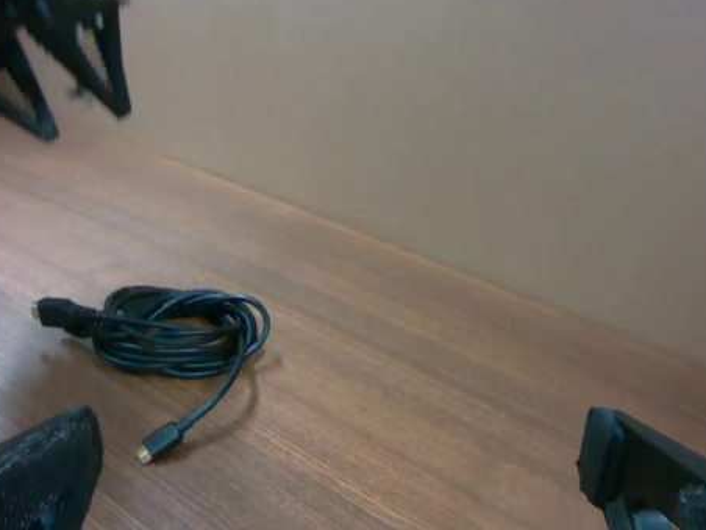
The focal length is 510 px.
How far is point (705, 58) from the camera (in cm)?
47.5
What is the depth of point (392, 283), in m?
0.574
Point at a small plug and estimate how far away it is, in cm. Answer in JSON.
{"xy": [64, 316], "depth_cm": 35.2}
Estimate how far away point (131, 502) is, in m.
0.276
